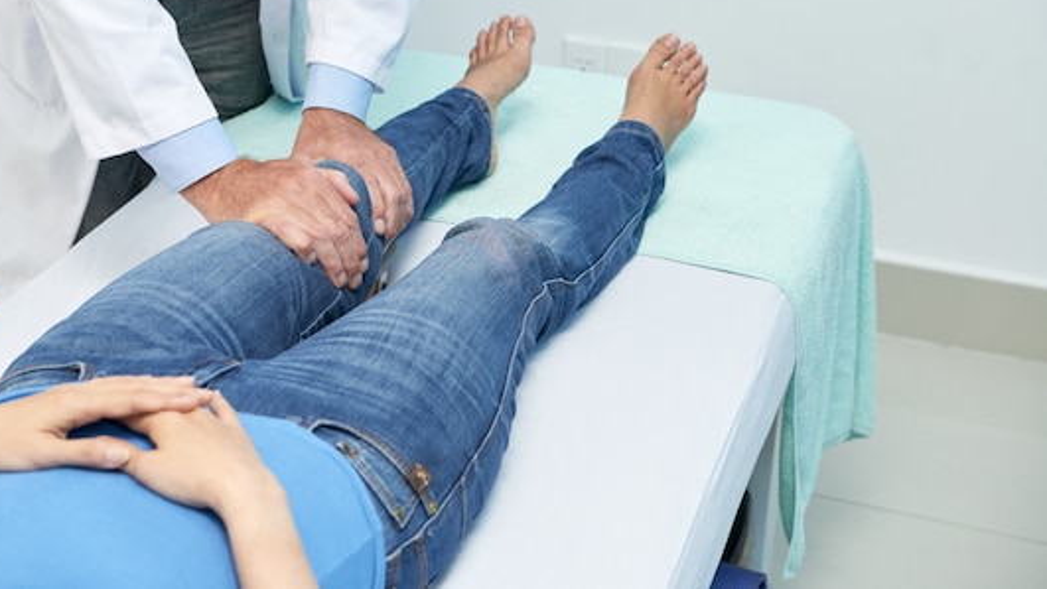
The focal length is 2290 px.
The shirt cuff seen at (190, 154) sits 275.9 cm from the camera.
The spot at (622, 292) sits 277.1 cm from the camera.
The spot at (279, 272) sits 258.4 cm from the camera.
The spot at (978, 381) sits 365.7 cm from the camera.
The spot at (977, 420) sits 354.2 cm from the camera.
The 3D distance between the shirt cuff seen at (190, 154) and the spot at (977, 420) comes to 143.6 cm.
